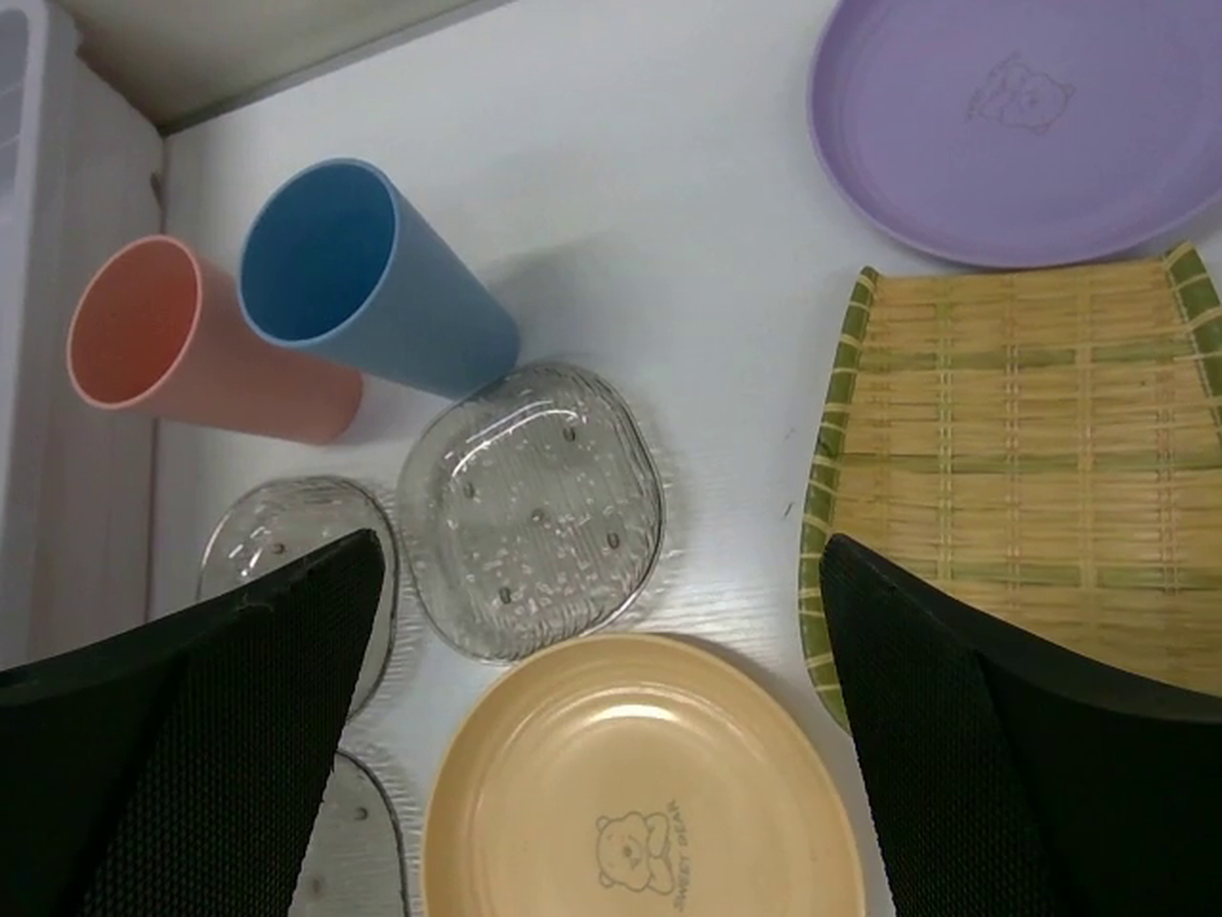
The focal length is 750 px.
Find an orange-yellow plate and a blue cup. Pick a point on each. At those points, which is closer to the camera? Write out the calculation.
Orange-yellow plate: pixel (625, 778), depth ~ 34.2 cm
Blue cup: pixel (350, 281), depth ~ 38.0 cm
Compare the depths: 34.2 < 38.0
Answer: orange-yellow plate
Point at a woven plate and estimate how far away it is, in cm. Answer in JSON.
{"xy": [1020, 444], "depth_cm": 30.9}
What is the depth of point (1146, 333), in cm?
29.0
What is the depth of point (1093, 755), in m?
0.06
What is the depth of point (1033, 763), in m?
0.07
